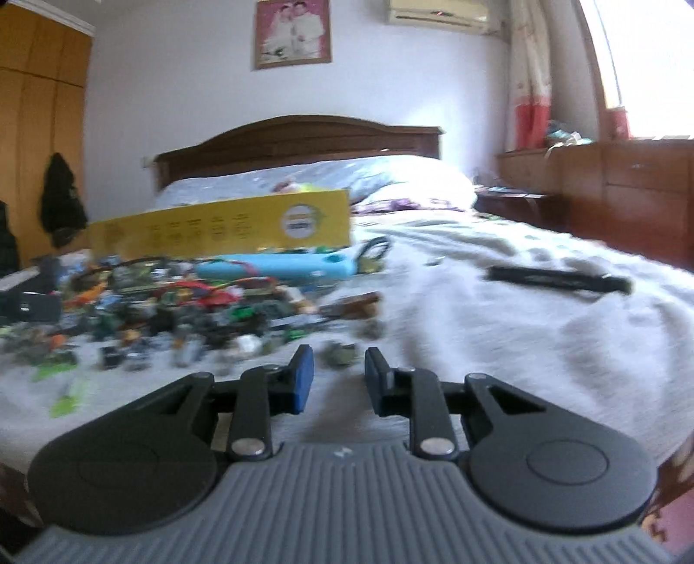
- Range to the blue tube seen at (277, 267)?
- 288 millimeters
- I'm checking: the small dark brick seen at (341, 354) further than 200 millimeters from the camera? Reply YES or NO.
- NO
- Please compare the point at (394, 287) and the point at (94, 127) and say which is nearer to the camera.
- the point at (394, 287)
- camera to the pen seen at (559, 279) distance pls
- 243 millimeters
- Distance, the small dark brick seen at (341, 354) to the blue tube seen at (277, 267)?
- 138 millimeters
